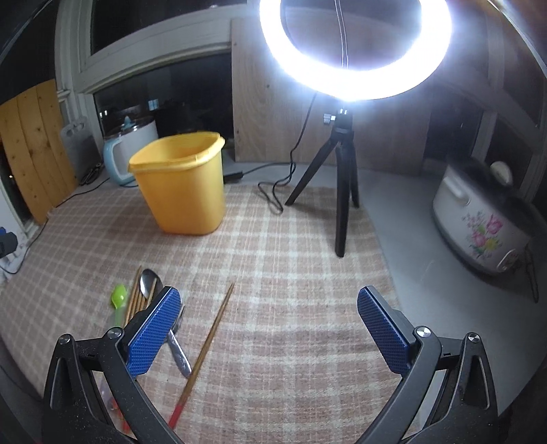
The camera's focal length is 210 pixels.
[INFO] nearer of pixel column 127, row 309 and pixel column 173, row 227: pixel column 127, row 309
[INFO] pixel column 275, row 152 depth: 53 centimeters
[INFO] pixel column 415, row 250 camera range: 31 centimeters
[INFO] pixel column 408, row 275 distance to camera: 27 centimeters
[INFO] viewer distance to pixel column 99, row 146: 60 centimeters
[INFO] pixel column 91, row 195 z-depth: 46 centimeters
